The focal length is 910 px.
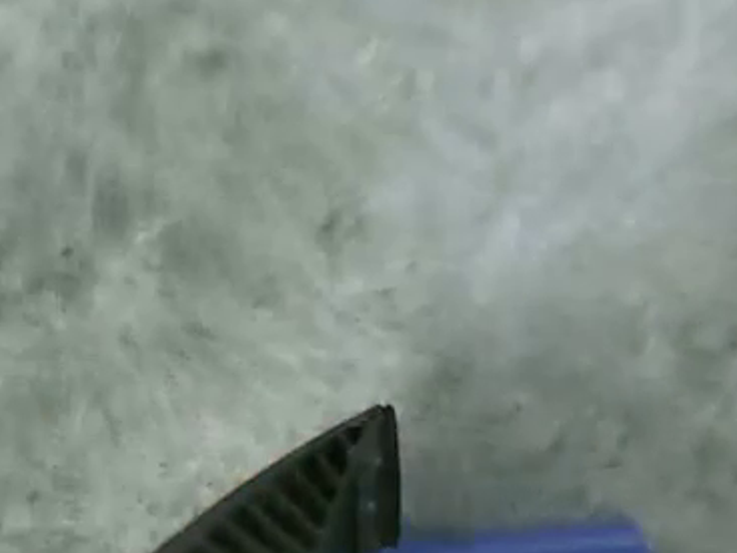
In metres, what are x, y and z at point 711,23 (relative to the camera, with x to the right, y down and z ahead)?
(0.060, -0.044, 0.155)

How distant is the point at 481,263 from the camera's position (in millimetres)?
158

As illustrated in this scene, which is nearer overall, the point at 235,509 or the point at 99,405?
the point at 235,509

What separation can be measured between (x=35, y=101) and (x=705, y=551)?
0.14 metres

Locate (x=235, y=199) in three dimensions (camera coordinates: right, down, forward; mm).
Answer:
(-23, -13, 159)

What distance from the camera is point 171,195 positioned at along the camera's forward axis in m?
0.16

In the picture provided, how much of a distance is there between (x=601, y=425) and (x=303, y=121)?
0.07m

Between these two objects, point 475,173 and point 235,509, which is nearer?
point 235,509

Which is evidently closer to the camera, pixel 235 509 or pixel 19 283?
pixel 235 509

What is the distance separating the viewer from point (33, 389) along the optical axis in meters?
0.16

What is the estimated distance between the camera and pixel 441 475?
15.9cm

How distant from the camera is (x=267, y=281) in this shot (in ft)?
0.52

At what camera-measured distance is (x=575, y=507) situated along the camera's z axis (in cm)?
15.7

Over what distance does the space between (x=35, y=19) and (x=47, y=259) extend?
4.2 centimetres

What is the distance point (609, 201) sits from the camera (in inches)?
6.16

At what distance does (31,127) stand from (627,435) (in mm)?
116

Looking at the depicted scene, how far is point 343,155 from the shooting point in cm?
15.9

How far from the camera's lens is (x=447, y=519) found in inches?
6.24

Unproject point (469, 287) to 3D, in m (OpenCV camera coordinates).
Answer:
(0.018, 0.002, 0.159)

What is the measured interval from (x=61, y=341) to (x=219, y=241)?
0.03 m

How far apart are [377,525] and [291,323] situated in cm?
5.1
